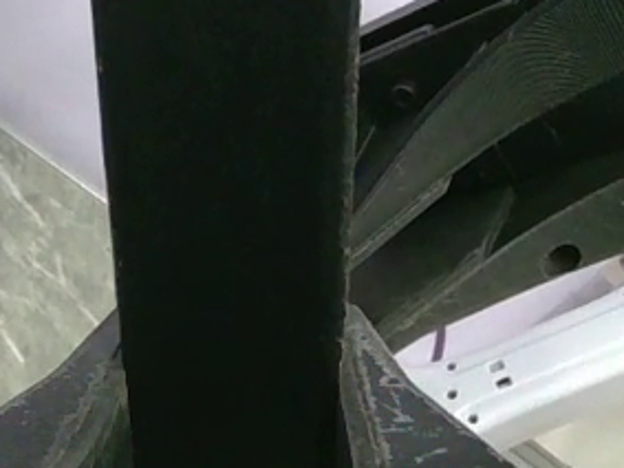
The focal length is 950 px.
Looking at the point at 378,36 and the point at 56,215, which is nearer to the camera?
the point at 378,36

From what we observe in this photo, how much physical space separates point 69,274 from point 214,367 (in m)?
0.591

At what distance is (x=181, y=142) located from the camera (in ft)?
0.303

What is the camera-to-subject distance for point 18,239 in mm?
654

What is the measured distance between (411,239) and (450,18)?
56mm

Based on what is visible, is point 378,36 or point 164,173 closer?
point 164,173

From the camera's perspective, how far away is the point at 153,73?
0.294 feet

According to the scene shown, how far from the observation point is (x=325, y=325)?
10.1 cm

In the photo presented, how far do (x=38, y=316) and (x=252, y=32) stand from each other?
1.860ft

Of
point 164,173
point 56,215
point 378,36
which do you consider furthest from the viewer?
point 56,215

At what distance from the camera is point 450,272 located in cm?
22.4

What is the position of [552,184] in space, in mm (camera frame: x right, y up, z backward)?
(58, 12, -230)

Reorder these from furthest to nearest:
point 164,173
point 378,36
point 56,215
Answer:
point 56,215 → point 378,36 → point 164,173

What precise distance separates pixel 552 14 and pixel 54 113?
2.011ft

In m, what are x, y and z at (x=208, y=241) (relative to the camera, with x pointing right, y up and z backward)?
(-0.011, -0.001, -0.097)

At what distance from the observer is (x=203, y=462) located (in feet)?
0.355

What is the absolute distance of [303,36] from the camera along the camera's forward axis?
0.089 meters

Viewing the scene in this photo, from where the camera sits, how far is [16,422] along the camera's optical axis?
0.094 m

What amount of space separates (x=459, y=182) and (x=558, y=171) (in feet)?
0.080

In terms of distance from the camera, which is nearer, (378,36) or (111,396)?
(111,396)

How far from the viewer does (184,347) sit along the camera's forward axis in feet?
0.336

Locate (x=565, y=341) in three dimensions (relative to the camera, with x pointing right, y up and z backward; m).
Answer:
(0.142, -0.060, -0.543)
